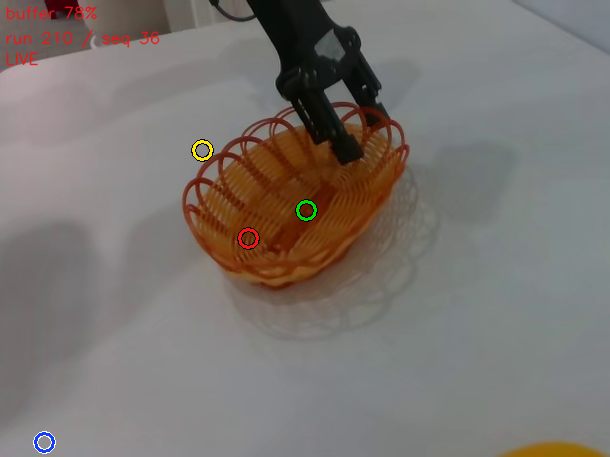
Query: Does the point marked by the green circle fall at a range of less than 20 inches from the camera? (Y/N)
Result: Y
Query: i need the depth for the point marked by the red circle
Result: about 15.5 inches
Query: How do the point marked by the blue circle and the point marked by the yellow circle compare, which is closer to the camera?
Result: the point marked by the blue circle
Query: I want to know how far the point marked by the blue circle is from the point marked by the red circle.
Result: about 6.7 inches
